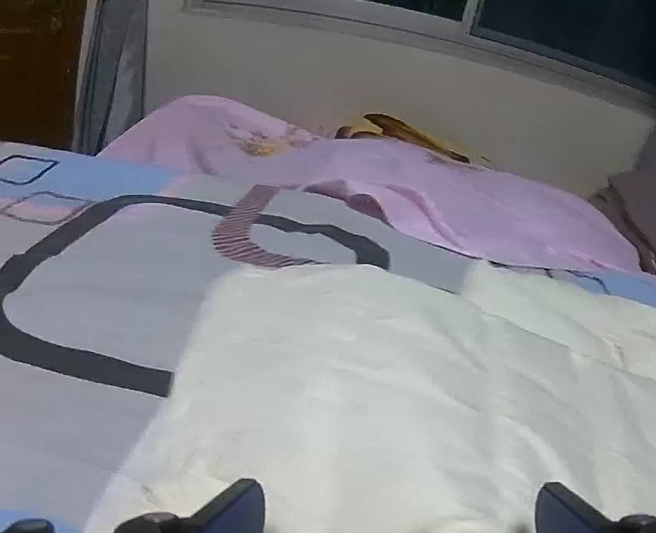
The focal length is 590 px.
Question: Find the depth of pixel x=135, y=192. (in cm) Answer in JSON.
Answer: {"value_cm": 52.7}

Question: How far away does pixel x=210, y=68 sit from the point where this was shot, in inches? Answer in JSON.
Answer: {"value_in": 72.1}

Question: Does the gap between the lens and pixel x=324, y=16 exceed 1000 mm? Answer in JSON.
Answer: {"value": true}

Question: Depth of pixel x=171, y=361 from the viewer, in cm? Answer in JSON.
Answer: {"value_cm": 32.0}

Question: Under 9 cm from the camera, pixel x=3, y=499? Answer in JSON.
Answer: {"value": false}

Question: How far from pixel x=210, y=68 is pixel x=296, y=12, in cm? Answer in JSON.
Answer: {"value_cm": 32.7}

